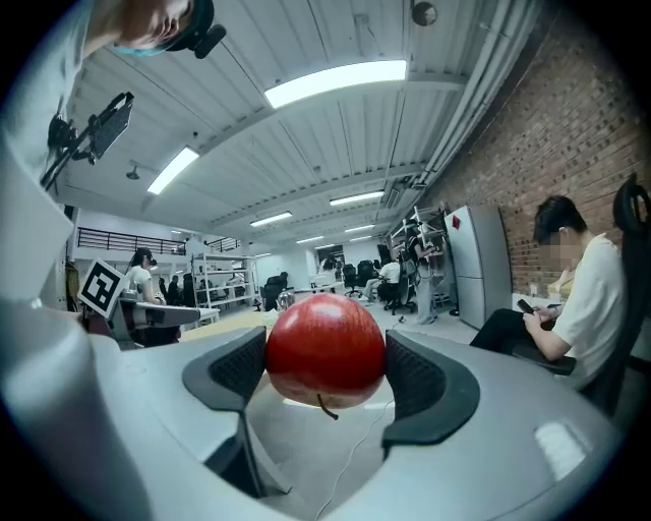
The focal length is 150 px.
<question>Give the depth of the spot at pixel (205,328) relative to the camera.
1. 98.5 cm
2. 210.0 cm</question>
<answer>1. 98.5 cm</answer>
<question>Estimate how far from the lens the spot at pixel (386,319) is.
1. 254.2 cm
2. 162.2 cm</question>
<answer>1. 254.2 cm</answer>
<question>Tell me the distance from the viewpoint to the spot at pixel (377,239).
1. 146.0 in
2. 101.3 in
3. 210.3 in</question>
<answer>3. 210.3 in</answer>
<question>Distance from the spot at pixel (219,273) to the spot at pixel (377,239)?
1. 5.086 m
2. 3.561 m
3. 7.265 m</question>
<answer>1. 5.086 m</answer>
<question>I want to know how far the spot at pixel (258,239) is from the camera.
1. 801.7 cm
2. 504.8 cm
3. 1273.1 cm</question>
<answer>2. 504.8 cm</answer>
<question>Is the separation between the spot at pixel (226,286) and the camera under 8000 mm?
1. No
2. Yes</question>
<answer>2. Yes</answer>
